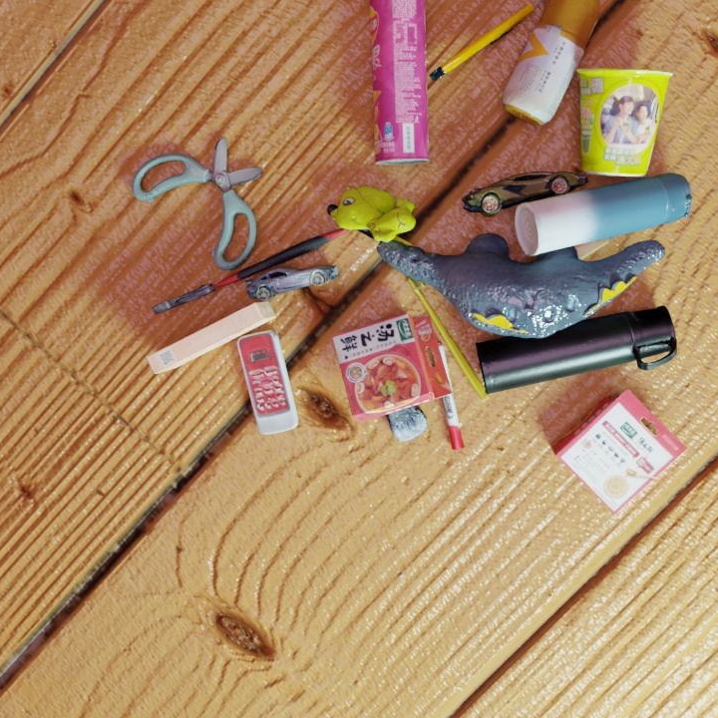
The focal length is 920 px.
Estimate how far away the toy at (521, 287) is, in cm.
113.2
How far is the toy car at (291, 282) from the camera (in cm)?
117.0
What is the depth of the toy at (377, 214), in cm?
115.3
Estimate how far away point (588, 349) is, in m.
1.117
